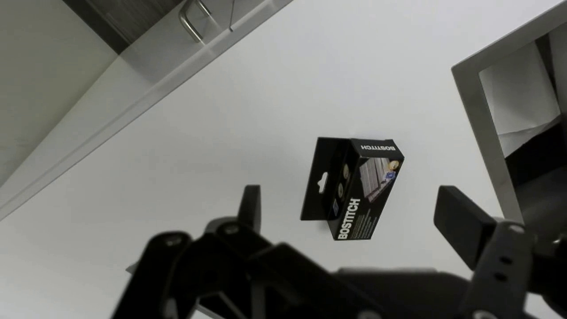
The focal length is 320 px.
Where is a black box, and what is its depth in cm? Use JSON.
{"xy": [347, 194], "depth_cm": 30.3}
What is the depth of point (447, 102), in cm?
29.0
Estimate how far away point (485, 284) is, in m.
0.080
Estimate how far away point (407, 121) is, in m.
0.297
